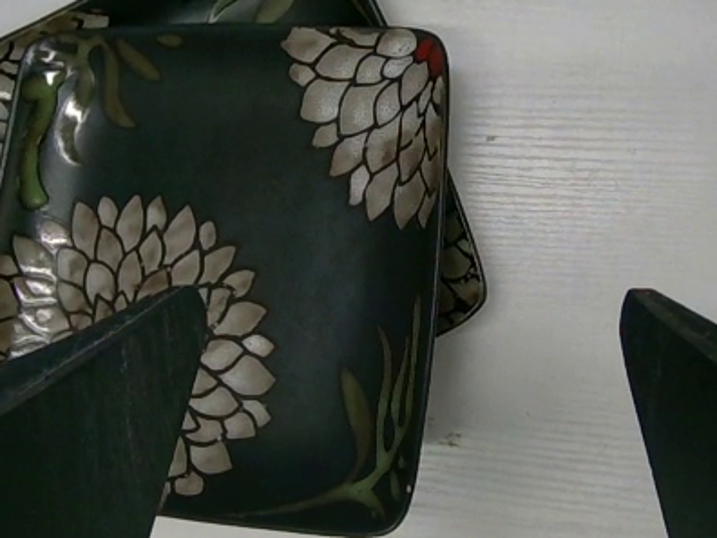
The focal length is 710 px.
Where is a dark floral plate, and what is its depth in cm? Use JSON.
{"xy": [258, 165], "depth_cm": 29.2}
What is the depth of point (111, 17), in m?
0.307
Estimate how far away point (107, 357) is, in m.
0.107
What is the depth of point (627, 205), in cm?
29.7
